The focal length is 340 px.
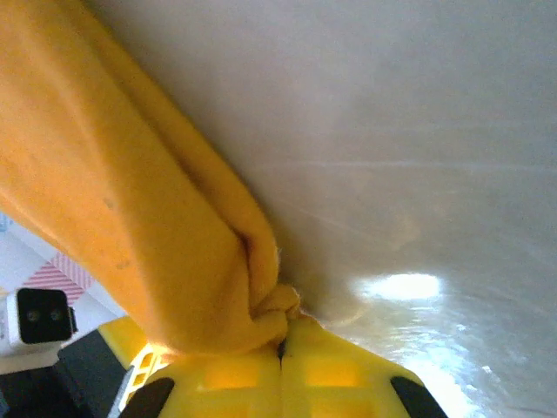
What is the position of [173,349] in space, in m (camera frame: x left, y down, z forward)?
(0.022, 0.031, 0.075)

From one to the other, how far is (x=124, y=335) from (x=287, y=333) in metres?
0.163

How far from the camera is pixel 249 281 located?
8.5cm

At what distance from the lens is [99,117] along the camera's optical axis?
0.061m

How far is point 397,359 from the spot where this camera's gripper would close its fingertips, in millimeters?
34

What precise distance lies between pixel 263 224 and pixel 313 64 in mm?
44

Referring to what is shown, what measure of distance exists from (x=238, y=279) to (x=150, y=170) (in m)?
0.033

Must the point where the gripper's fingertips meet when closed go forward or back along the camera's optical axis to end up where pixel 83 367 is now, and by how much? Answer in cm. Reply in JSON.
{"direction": "forward", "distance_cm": 11.4}

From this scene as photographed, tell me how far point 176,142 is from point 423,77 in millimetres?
49

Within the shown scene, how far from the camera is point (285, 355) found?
0.070m

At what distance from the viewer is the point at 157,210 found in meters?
0.069

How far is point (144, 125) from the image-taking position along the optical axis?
0.218 ft

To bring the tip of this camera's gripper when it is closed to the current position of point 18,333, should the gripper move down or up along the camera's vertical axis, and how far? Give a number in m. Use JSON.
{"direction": "down", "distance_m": 0.045}

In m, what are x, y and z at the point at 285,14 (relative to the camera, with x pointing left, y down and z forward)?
(-0.001, -0.024, 0.042)

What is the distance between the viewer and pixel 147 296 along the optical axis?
0.073 meters

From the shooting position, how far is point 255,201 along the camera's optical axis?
0.077 meters

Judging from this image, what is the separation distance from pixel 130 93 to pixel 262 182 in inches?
1.20

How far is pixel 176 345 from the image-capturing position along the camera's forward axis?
74 mm

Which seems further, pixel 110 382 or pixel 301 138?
pixel 110 382

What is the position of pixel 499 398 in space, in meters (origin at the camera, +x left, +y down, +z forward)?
(-0.054, 0.045, 0.082)

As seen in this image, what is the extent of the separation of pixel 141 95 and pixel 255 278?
1.90 inches

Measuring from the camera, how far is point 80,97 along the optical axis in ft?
0.199

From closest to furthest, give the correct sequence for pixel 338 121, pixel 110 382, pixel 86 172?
pixel 338 121
pixel 86 172
pixel 110 382

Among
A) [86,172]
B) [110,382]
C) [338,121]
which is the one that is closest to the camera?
[338,121]

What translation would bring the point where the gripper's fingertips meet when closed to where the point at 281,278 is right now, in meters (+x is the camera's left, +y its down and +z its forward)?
(-0.001, -0.015, 0.006)

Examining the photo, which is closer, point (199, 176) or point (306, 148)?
point (306, 148)
